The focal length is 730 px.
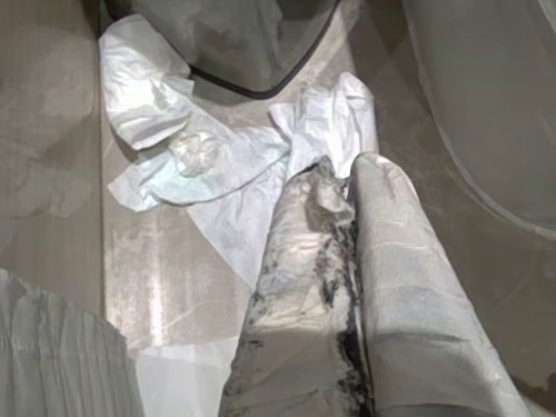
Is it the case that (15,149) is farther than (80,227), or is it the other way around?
(80,227)

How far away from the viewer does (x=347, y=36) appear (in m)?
0.76

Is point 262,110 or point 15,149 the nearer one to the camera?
point 15,149

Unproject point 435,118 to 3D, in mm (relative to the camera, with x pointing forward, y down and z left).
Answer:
(727, -90, -158)

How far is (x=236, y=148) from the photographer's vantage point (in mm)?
711

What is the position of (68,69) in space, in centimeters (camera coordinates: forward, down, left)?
(63.6, -12.2, 18.4)

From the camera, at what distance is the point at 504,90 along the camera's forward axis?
1.836 feet

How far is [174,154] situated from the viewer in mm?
705

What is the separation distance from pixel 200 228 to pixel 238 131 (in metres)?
0.10

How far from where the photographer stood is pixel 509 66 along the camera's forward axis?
529mm

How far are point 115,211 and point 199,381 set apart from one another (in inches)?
7.29

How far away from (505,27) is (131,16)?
35.9 centimetres

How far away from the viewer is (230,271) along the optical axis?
0.69 metres

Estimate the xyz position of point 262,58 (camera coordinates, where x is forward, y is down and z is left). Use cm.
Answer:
(66.9, -13.8, 1.4)

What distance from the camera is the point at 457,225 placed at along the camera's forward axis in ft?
2.29

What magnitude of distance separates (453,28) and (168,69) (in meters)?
0.28

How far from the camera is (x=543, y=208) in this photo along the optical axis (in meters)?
0.64

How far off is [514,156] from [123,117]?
0.36m

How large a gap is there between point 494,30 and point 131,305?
40.1 cm

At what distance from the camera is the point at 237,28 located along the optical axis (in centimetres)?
60.8
